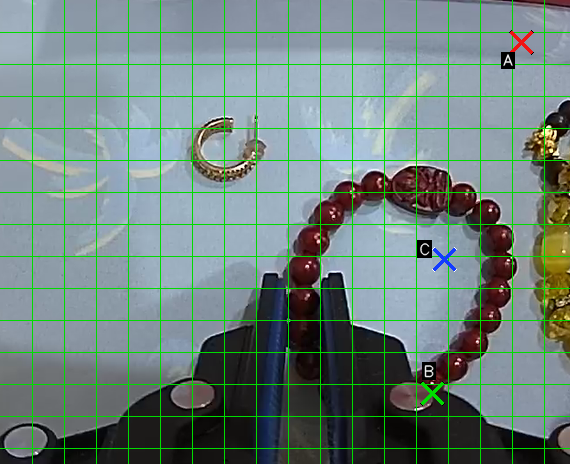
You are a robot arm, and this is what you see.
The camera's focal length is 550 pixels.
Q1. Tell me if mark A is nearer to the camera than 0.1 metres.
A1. no

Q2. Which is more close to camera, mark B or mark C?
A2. mark B

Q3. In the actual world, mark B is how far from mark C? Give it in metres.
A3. 0.064 metres

